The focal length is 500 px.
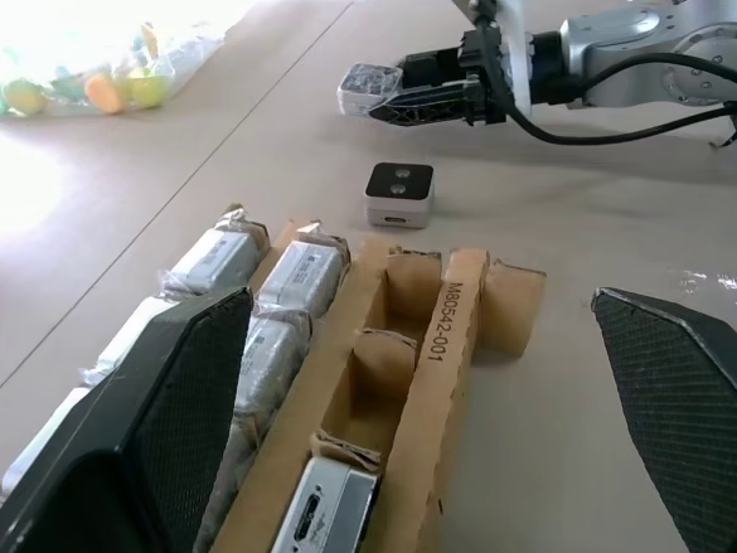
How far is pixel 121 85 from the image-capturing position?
419mm

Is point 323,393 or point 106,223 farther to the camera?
point 106,223

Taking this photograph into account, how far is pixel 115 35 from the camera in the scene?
1.410 feet

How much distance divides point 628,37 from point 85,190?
0.381 m

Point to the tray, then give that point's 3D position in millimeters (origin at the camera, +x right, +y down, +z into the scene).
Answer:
(441, 381), at (27, 39, 186)

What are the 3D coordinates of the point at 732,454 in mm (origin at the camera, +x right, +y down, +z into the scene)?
(47, 23, 63)

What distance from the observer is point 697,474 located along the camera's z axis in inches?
2.76

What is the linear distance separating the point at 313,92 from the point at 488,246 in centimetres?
24.4

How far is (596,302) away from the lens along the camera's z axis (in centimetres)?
10.2

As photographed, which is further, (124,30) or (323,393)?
(124,30)

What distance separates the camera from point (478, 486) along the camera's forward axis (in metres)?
0.189

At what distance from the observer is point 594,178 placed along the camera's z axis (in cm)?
32.9

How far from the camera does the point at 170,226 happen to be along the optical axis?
0.322m

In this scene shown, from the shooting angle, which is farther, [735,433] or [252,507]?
[252,507]

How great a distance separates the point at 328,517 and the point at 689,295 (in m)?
0.214

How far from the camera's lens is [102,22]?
0.449 meters

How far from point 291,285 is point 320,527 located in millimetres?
97

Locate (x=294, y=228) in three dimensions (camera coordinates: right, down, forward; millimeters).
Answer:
(-39, -25, 261)
